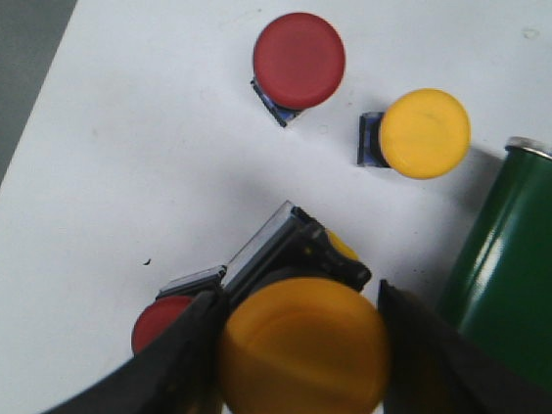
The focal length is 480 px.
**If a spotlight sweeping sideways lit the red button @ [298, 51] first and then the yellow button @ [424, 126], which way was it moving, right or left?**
Right

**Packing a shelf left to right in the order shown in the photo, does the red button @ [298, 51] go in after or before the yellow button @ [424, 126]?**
Before

